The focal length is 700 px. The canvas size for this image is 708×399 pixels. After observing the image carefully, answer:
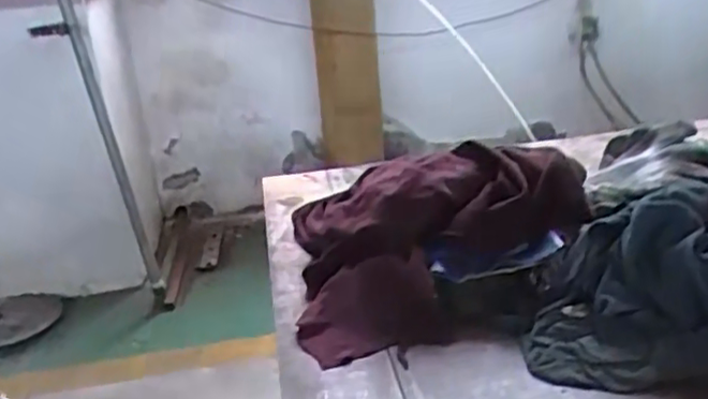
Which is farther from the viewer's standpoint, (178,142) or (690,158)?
(178,142)

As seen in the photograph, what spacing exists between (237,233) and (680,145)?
170.6cm

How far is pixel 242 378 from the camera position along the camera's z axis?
1.61 m

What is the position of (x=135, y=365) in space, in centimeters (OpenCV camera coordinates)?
(-55.6, 42.2, 179.0)

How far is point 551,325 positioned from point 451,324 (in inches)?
3.76

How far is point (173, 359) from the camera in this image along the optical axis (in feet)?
5.91

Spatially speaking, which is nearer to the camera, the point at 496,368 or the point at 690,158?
the point at 496,368

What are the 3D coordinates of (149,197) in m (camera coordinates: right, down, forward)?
(-0.530, -0.004, 1.824)

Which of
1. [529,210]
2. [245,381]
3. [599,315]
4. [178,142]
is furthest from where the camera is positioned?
[178,142]

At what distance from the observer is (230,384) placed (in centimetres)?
161.8

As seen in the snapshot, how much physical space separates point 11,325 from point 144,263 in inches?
17.89

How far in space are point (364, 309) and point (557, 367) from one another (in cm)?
19.5

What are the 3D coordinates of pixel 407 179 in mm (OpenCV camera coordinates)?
(58, -22, 767)

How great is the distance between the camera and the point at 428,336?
0.68 meters

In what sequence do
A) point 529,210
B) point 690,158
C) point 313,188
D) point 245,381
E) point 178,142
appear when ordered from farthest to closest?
point 178,142, point 245,381, point 313,188, point 690,158, point 529,210

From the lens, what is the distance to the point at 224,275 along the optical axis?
87.34 inches

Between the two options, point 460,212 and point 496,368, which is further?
point 460,212

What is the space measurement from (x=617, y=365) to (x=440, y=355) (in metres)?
0.16

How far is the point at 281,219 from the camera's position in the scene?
984 mm

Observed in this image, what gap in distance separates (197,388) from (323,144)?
0.89 m

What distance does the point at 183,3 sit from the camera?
176.9 cm

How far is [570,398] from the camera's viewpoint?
587 mm

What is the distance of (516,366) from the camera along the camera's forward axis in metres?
0.63
